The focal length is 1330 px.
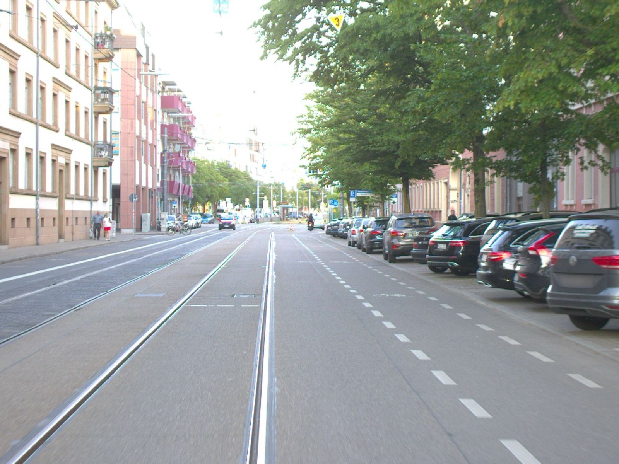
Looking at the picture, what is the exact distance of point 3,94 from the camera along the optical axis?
5083 centimetres

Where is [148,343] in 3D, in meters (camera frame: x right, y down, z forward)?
(-1.81, 1.25, 14.87)

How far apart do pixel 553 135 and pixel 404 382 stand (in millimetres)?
17176

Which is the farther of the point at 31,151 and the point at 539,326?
the point at 31,151

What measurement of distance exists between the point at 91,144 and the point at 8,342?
5835 cm

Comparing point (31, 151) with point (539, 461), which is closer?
point (539, 461)

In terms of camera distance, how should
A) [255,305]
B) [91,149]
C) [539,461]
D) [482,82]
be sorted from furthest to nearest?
[91,149] → [482,82] → [255,305] → [539,461]

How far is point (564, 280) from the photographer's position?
1713 centimetres

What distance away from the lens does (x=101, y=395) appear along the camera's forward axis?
1072 cm

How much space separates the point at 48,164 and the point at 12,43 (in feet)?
30.2

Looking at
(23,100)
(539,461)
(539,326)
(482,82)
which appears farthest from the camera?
(23,100)

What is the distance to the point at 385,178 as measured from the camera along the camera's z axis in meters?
70.9

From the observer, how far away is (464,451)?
856 cm

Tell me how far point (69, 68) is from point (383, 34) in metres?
35.7

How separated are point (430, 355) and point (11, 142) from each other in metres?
39.6

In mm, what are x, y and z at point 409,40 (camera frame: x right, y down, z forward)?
(2587, -4942, 34344)

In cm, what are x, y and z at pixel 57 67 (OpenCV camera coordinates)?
(-1170, -760, 6137)

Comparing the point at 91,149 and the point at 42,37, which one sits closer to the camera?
the point at 42,37

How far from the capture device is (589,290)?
17.0 metres

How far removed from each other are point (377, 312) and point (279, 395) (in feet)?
31.0

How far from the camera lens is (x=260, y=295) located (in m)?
23.3

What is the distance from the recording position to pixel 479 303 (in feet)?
73.7

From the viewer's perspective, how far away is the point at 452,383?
1199 centimetres
